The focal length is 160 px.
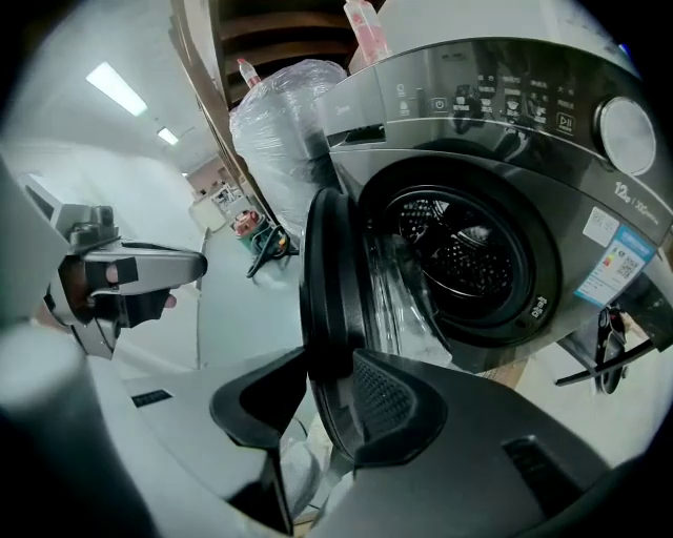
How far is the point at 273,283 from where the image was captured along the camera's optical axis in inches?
47.60

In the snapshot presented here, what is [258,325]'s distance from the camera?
3.285 feet

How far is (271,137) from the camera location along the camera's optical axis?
526mm

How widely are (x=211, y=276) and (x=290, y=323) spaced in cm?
144.7

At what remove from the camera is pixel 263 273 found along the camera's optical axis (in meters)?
1.338

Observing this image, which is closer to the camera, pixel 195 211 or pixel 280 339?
pixel 280 339

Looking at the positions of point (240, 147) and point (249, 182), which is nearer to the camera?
point (240, 147)

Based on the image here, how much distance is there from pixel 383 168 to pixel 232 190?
710.2cm

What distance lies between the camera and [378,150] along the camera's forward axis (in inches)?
9.17

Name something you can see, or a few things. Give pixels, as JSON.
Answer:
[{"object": "drum", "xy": [463, 252]}]

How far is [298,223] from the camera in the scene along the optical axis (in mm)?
864

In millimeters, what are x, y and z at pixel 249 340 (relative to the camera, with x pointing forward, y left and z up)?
(941, 567, -476)

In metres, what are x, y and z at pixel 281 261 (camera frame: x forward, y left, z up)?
(1.357, 0.467, 0.080)

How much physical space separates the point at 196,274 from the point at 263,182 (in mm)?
911

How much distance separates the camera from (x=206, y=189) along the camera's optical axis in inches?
182.23

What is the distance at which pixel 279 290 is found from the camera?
1.141m

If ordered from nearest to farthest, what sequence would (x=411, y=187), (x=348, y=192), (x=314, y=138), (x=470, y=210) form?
(x=470, y=210) → (x=411, y=187) → (x=348, y=192) → (x=314, y=138)

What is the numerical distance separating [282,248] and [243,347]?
0.841m
